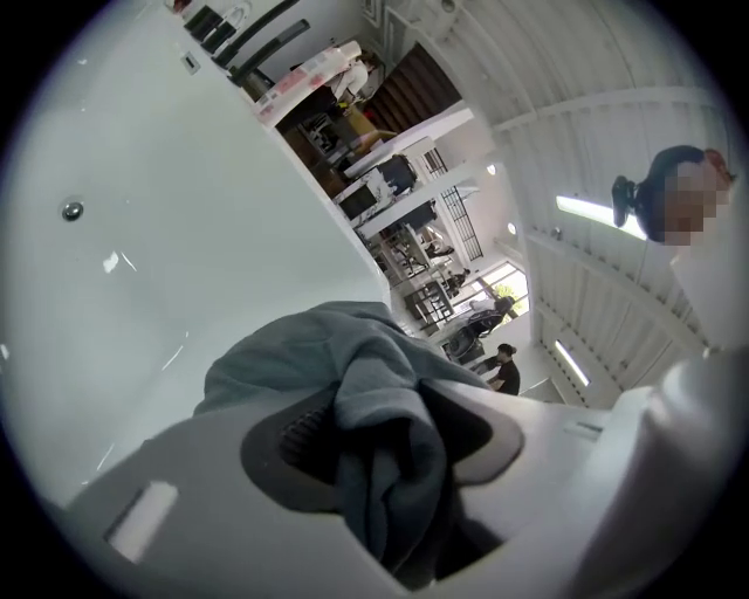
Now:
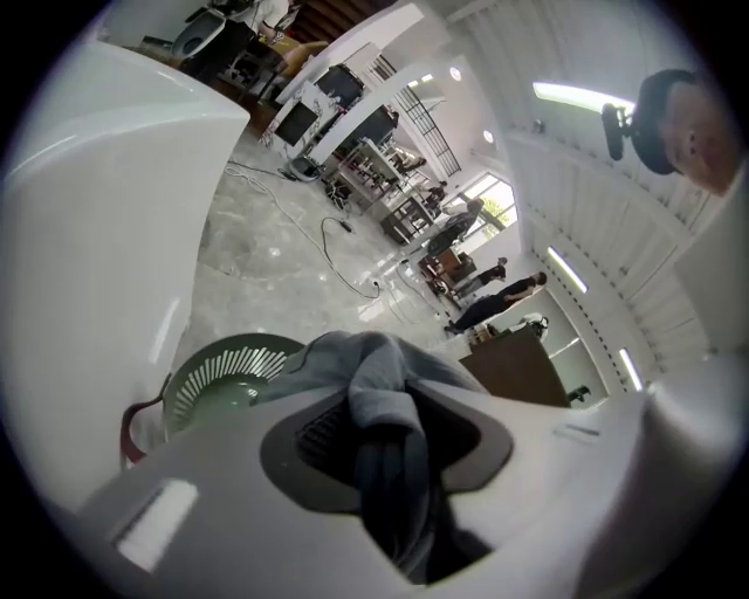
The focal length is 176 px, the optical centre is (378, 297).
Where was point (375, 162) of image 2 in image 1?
[411, 245]
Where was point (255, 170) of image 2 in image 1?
hidden
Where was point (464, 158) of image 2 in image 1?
[487, 245]
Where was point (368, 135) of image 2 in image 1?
[411, 222]
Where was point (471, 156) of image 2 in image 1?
[493, 244]
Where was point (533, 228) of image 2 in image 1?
[543, 321]
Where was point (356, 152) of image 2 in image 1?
[398, 234]
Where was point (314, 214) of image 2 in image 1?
hidden
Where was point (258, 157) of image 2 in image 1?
hidden
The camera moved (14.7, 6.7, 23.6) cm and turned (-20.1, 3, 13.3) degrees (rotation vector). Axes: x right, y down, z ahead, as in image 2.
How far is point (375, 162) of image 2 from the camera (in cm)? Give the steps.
In image 1: (411, 245)
Lens distortion: too large to triangulate
Estimated depth ≈ 197.9 cm
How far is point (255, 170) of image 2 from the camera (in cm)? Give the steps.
In image 1: hidden, so can't triangulate
Estimated depth ≈ 98.6 cm
